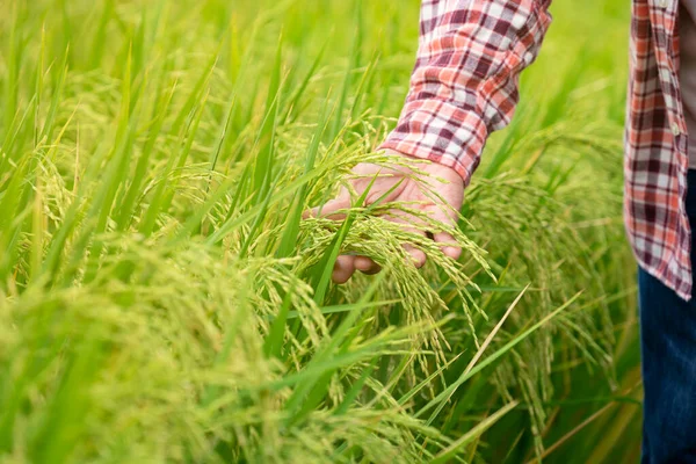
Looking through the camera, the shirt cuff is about 132 cm away.
